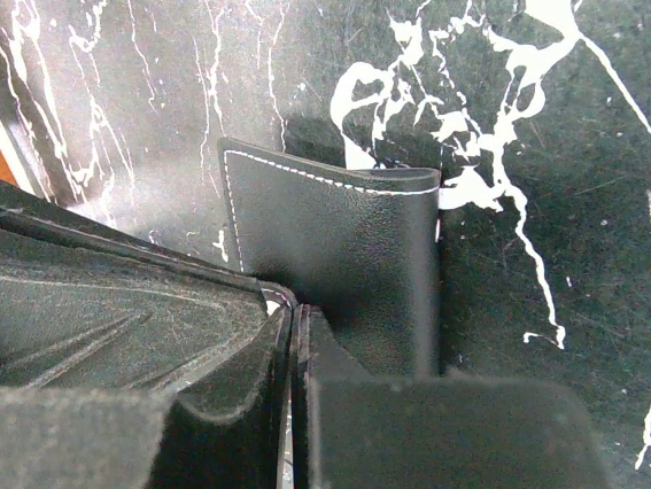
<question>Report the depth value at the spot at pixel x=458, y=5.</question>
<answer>0.097m</answer>
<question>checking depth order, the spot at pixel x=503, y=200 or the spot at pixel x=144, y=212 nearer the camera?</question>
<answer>The spot at pixel x=503, y=200</answer>
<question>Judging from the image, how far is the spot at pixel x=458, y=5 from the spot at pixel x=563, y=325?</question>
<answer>0.080m</answer>
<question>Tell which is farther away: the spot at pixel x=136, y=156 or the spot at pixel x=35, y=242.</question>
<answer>The spot at pixel x=136, y=156</answer>
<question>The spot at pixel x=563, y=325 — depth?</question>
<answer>0.114m</answer>
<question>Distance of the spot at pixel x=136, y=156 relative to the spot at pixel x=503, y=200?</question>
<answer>0.165m</answer>
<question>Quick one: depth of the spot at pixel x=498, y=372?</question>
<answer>0.132m</answer>
